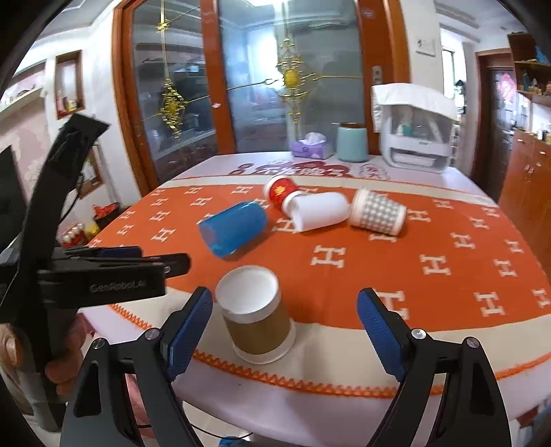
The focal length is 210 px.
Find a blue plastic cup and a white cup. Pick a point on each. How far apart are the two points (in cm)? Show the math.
Blue plastic cup: at (228, 230), depth: about 31.6 cm
White cup: at (374, 211), depth: about 31.9 cm
Difference across the image: about 23.2 cm
Depth difference = 31.9 - 31.6 = 0.3 cm
Distance = sqrt(difference across the image^2 + depth difference^2) = sqrt(23.2^2 + 0.3^2) = 23.2 cm
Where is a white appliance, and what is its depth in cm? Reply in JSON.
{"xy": [414, 118], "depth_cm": 53.0}
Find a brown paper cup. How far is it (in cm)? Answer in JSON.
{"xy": [261, 328], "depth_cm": 16.3}
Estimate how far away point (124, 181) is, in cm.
127.4
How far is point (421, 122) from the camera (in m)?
0.525
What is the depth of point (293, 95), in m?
0.748
